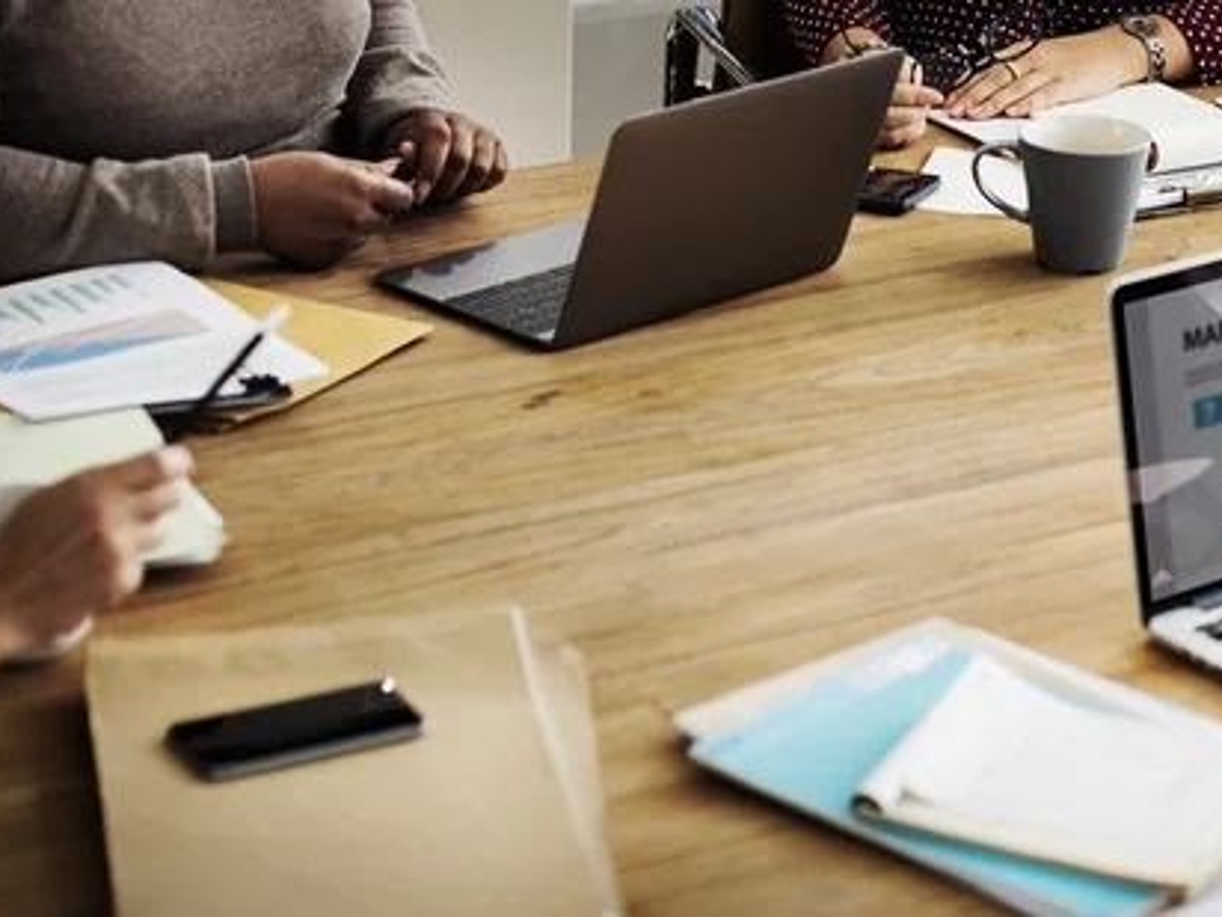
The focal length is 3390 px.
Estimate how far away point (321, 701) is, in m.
1.916
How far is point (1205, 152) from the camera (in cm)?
281.2
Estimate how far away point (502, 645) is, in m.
1.979
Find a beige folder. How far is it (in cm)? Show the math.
Pixel: (318, 339)
Endpoints: (206, 419), (428, 324)
Size in pixels = sqrt((428 - 206)^2 + (419 - 324)^2) = 241 px
Actual size ≈ 17.3 cm
Distance from the camera = focal length * actual size / size in pixels = 3390 * 17.3 / 241 = 243.3 cm
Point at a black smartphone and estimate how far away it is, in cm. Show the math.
Pixel: (295, 731)
Endpoints: (176, 752), (413, 710)
Size in pixels = sqrt((413 - 176)^2 + (752 - 710)^2) = 241 px
Actual size ≈ 13.4 cm
Distance from the camera = focal length * actual size / size in pixels = 3390 * 13.4 / 241 = 188.5 cm
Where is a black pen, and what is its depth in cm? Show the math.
Pixel: (226, 375)
Endpoints: (170, 443), (286, 307)
Size in pixels = sqrt((286 - 170)^2 + (443 - 307)^2) = 179 px
Actual size ≈ 11.5 cm
Distance from the camera = focal length * actual size / size in pixels = 3390 * 11.5 / 179 = 217.8 cm
